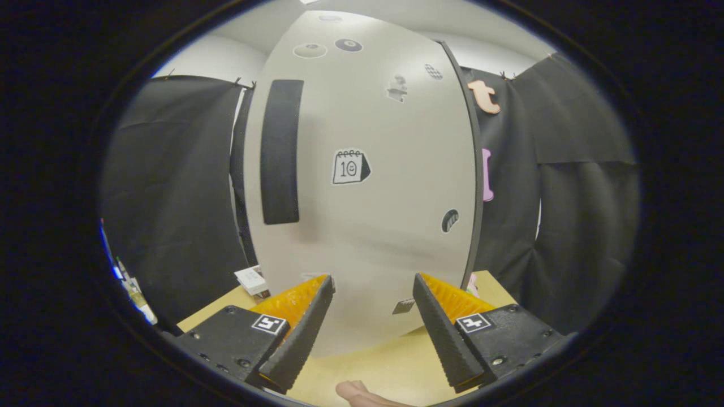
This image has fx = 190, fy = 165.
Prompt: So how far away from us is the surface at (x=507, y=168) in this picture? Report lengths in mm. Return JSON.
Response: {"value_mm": 745}

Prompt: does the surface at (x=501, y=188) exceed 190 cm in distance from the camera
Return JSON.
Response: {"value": false}

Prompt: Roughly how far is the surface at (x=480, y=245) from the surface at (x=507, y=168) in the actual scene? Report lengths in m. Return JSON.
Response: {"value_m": 0.499}

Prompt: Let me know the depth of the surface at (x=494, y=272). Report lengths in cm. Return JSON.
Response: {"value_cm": 87.2}

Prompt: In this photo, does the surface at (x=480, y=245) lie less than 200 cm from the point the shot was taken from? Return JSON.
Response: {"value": true}

